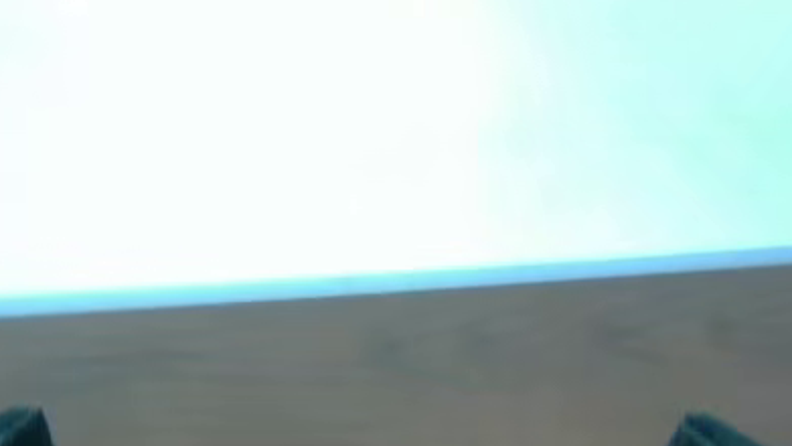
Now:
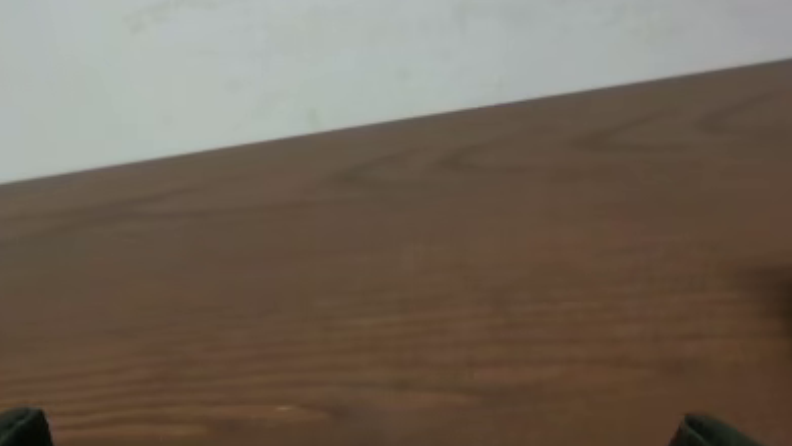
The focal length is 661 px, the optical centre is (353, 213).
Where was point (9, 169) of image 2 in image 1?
[62, 298]
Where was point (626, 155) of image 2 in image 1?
[638, 362]
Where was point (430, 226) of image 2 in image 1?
[452, 424]
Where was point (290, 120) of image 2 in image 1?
[327, 280]
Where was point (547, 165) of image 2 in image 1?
[564, 364]
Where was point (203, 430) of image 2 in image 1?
out of view
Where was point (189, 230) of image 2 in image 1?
[229, 395]
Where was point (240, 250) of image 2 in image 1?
[276, 427]
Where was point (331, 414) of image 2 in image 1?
out of view
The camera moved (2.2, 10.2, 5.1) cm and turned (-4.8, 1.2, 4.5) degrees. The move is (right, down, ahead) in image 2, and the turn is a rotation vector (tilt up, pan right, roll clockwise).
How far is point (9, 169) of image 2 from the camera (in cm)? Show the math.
Match in image 1: (62, 298)
Lens distortion: small
Corrected for the turn = (62, 298) rotated by (4.8, -1.2, -4.5) degrees = (53, 266)
Shift in y = 266 - 169 = 97 px
Pixels from centre = 266 - 213 = 53 px
Depth = (focal length · move down - pixels from centre · move ahead) / shift = (661 · 10.2 - 53 · 5.1) / 97 = (6742.2 - 270.3) / 97 = 6471.9 / 97 = 66.7 cm
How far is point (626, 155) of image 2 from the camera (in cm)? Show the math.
Match in image 1: (638, 362)
Lens distortion: small
Corrected for the turn = (638, 362) rotated by (4.8, -1.2, -4.5) degrees = (626, 282)
Shift in y = 282 - 155 = 127 px
Pixels from centre = 282 - 213 = 69 px
Depth = (focal length · move down - pixels from centre · move ahead) / shift = (661 · 10.2 - 69 · 5.1) / 127 = (6742.2 - 351.9) / 127 = 6390.3 / 127 = 50.3 cm
